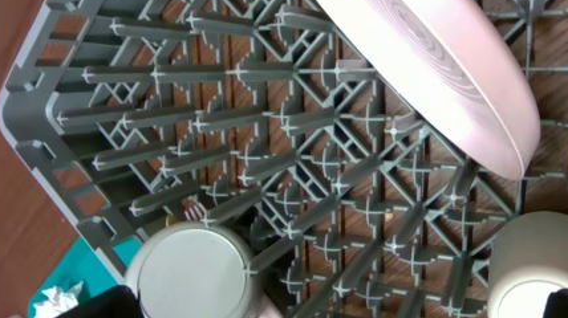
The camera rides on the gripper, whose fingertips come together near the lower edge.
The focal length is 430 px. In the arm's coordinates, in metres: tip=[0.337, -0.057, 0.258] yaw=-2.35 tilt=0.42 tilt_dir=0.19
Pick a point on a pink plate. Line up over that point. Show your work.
Pink plate: at (393, 17)
Where the gripper would land: (452, 150)
Error right in the image ≈ -0.046 m
Error up in the image ≈ 0.088 m
Image right, in the arm's axes = (cos(yaw), sin(yaw)) = (cos(-2.35), sin(-2.35)) = (-0.703, -0.711)
Image up, in the arm's axes = (-sin(yaw), cos(yaw)) = (0.711, -0.703)
Move = error right · image right + error up · image up = -0.046 · (-0.703, -0.711) + 0.088 · (0.711, -0.703) = (0.095, -0.029) m
Target = tip + move = (0.337, -0.057) + (0.095, -0.029) = (0.432, -0.086) m
Length of the move = √(0.095² + (-0.029)²) = 0.099 m
Lined up to begin with (within 0.02 m)? 0.099 ≥ 0.02, so no
